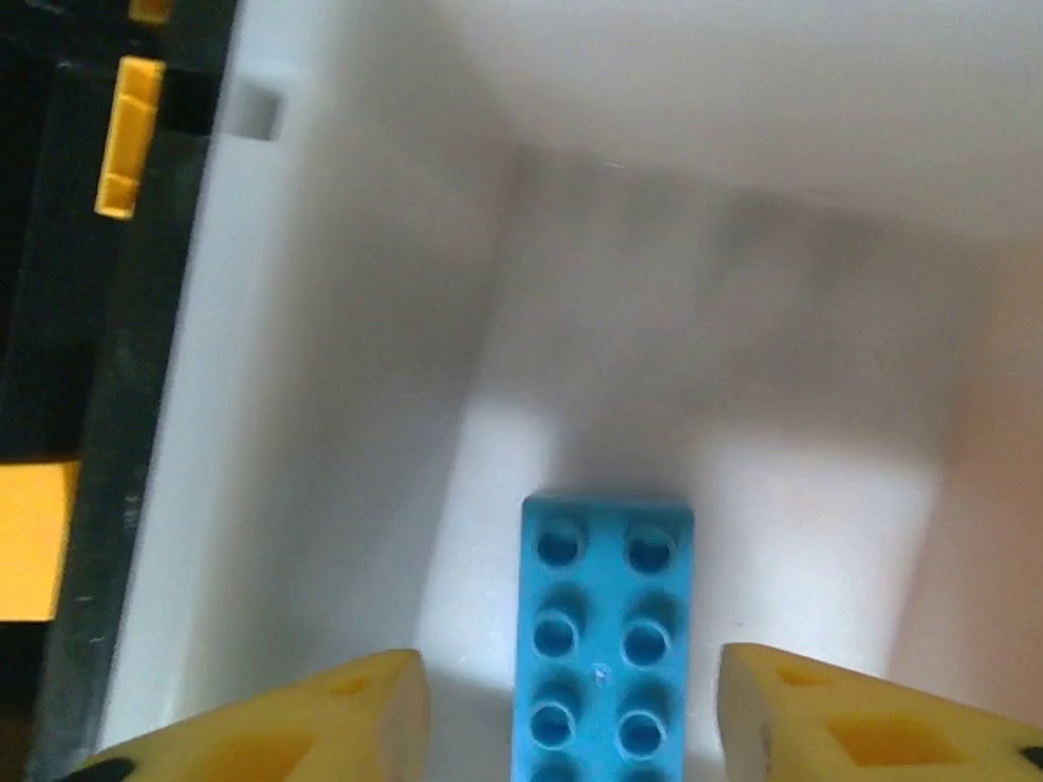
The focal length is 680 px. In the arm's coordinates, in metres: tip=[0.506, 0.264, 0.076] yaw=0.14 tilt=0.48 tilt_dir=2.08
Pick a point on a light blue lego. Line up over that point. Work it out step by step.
Light blue lego: pixel (603, 672)
Spot straight below the gripper: (598, 622)
Gap right in the image ≈ 0.001 m
Gap up in the image ≈ -0.009 m
Image right, in the arm's axes = (cos(yaw), sin(yaw)) = (cos(0.14), sin(0.14)) = (0.990, 0.140)
Image up, in the arm's axes = (-sin(yaw), cos(yaw)) = (-0.140, 0.990)
Move = gap right × image right + gap up × image up = 0.001 × (0.990, 0.140) + (-0.009) × (-0.140, 0.990) = (0.002, -0.009) m
New position = tip + move = (0.506, 0.264) + (0.002, -0.009) = (0.508, 0.255) m
Distance to move = √(0.002² + (-0.009)²) = 0.009 m
Lined up before moving (within 0.02 m)? 0.009 < 0.02, so yes
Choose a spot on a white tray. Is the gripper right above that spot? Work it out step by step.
White tray: pixel (734, 332)
Spot straight below the gripper: (598, 622)
Gap right in the image ≈ 0.026 m
Gap up in the image ≈ 0.054 m
Image right, in the arm's axes = (cos(yaw), sin(yaw)) = (cos(0.14), sin(0.14)) = (0.990, 0.140)
Image up, in the arm's axes = (-sin(yaw), cos(yaw)) = (-0.140, 0.990)
Move = gap right × image right + gap up × image up = 0.026 × (0.990, 0.140) + 0.054 × (-0.140, 0.990) = (0.018, 0.057) m
New position = tip + move = (0.506, 0.264) + (0.018, 0.057) = (0.524, 0.321) m
Distance to move = √(0.018² + 0.057²) = 0.060 m
Lined up (within 0.02 m)? 0.060 ≥ 0.02, so no
